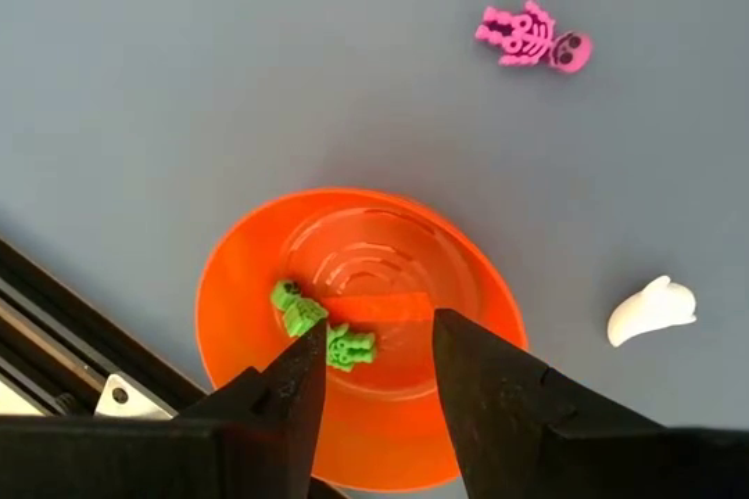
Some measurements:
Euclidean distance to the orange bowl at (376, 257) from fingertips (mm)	80
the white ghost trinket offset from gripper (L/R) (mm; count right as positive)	105
